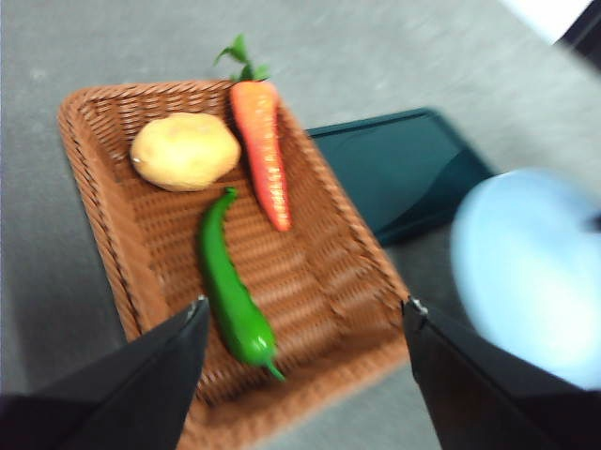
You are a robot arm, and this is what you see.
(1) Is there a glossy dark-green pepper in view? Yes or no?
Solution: yes
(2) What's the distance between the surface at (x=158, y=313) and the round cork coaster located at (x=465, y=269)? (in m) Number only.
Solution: not found
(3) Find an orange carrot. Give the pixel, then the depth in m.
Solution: (x=261, y=151), 0.375 m
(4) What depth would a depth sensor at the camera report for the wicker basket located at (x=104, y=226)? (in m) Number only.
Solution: 0.287
